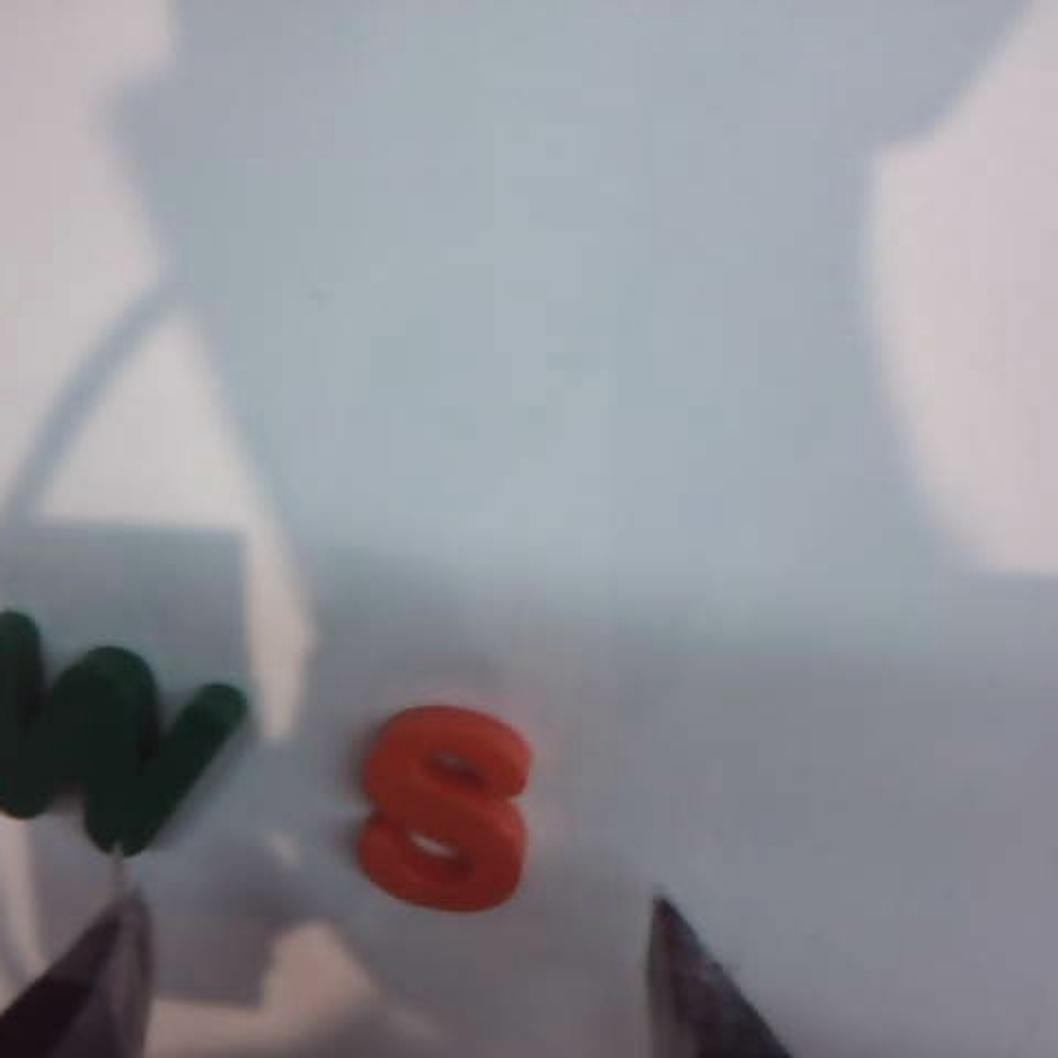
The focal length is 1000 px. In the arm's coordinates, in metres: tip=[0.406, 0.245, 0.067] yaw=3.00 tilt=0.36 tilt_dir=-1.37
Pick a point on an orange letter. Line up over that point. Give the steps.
Orange letter: pixel (444, 772)
Going straight down, the gripper lands at: (440, 800)
Offset right in the picture ≈ 0.001 m
Offset up in the picture ≈ 0.002 m
Picture right, in the arm's axes = (cos(yaw), sin(yaw)) = (cos(3.00), sin(3.00)) = (-0.990, 0.141)
Picture up, in the arm's axes = (-sin(yaw), cos(yaw)) = (-0.141, -0.990)
Move = offset right * picture right + offset up * picture up = 0.001 * (-0.990, 0.141) + 0.002 * (-0.141, -0.990) = (-0.001, -0.002) m
New position = tip + move = (0.406, 0.245) + (-0.001, -0.002) = (0.405, 0.243) m
Distance to move = sqrt((-0.001)^2 + (-0.002)^2) = 0.002 m
Lined up before moving (within 0.02 m)? 0.002 < 0.02, so yes
